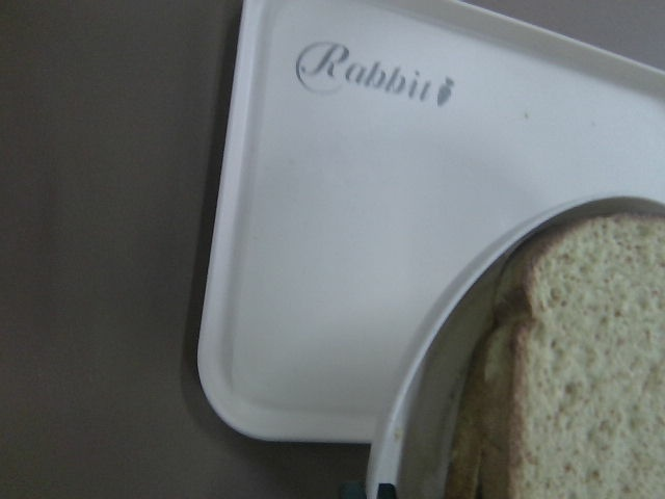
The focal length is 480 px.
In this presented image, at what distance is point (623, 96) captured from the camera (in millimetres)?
308

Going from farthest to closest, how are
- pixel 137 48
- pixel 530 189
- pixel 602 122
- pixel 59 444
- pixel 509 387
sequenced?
pixel 602 122 > pixel 530 189 > pixel 137 48 > pixel 59 444 > pixel 509 387

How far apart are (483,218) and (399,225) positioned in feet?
0.17

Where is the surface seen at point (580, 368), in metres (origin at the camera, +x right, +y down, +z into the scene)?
(0.077, 0.036, 0.151)

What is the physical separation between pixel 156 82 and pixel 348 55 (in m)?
0.10

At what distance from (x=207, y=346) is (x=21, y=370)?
2.84 inches

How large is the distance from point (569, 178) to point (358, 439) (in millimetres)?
193

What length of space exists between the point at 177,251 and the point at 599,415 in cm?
17.3

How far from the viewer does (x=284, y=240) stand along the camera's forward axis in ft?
0.75

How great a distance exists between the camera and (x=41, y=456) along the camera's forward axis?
7.49 inches

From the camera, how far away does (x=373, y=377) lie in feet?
0.77

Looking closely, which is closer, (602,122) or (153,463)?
(153,463)

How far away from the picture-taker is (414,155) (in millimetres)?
256

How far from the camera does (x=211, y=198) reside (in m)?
0.22

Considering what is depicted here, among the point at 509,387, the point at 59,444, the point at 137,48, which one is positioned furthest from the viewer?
the point at 137,48

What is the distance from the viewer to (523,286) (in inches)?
6.03

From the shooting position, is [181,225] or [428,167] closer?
[181,225]

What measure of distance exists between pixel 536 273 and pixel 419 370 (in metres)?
0.05

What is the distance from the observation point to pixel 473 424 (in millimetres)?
158

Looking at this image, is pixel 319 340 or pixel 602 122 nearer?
pixel 319 340

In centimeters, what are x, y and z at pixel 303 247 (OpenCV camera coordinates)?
(-1.4, -0.2, 23.2)

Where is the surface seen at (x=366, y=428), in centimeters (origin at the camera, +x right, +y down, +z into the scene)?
(1.6, 8.3, 22.9)

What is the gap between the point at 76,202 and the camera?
0.20 metres
